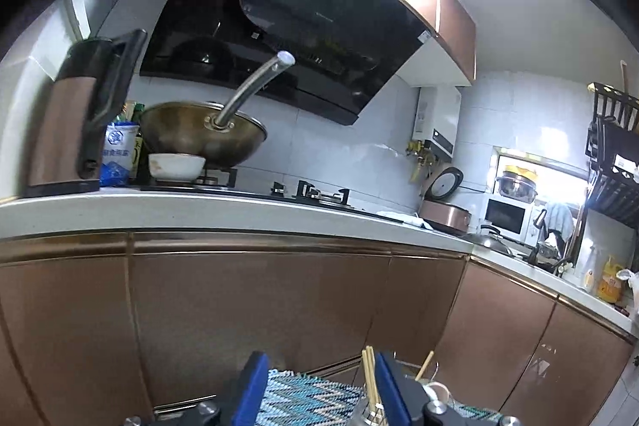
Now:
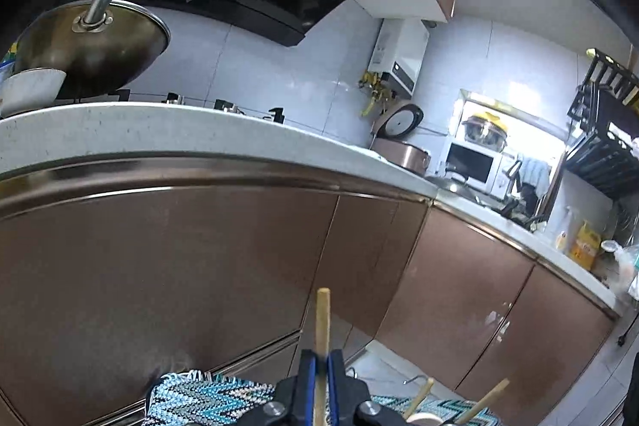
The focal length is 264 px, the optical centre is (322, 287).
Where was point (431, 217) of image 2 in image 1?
[469, 270]
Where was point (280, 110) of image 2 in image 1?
[347, 190]
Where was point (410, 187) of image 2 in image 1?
[450, 247]
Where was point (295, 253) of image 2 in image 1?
[361, 297]
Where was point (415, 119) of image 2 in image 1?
[456, 180]
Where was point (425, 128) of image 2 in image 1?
[465, 187]
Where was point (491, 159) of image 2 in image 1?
[523, 210]
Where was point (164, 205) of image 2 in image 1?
[290, 261]
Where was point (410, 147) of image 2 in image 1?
[453, 208]
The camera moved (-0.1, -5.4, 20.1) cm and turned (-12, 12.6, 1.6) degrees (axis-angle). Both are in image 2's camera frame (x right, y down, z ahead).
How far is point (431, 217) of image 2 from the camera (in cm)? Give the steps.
Match in image 1: (469, 270)
Lens distortion: too large to triangulate
Depth by eye ≈ 89.2 cm
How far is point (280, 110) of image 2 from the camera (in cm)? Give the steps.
Match in image 1: (347, 190)
Lens distortion: too large to triangulate
Depth by eye ≈ 47.5 cm
